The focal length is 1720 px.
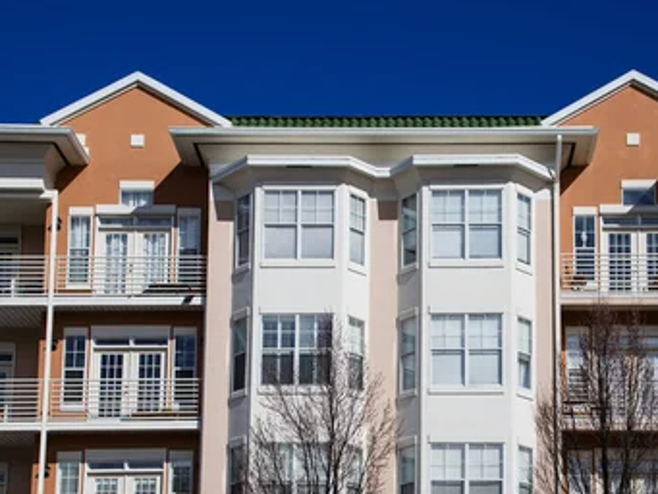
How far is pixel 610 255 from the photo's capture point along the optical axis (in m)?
42.6

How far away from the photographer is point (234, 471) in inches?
1607

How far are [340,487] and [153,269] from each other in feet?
32.2

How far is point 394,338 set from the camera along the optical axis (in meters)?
41.7

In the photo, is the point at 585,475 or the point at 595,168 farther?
the point at 595,168

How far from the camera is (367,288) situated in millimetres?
42145

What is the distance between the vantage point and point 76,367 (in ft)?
143

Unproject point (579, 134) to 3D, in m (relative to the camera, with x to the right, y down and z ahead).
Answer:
(6.14, -2.77, 42.03)

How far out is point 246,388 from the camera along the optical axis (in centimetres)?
4128

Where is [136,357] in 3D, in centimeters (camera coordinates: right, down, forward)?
(-484, 279, 4346)

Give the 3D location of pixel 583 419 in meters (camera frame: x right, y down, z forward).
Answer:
(5.88, 3.99, 39.50)

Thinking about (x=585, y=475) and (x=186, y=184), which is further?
(x=186, y=184)

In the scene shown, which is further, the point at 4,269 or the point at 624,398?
the point at 4,269

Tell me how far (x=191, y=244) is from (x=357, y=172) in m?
4.95

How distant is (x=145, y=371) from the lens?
43.4 m

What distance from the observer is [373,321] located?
138 ft

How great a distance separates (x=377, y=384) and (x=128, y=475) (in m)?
6.72

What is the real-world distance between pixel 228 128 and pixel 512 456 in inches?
418

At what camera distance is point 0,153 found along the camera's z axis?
43.5m

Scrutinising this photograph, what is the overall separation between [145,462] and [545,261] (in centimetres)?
1102

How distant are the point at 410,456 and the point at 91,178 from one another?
1133 cm
